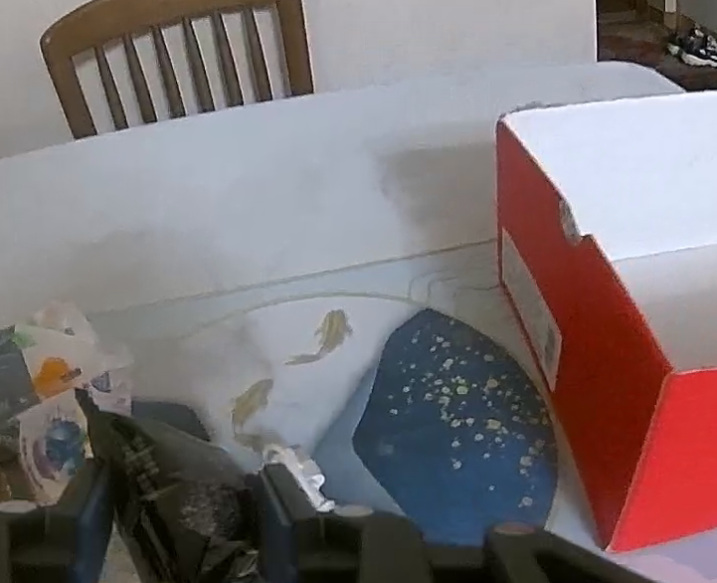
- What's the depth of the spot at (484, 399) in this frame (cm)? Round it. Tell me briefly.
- Roughly 39 cm from the viewpoint.
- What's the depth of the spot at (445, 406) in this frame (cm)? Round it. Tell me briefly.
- Roughly 39 cm from the viewpoint.
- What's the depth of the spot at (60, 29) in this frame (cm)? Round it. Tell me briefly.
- Roughly 109 cm from the viewpoint.
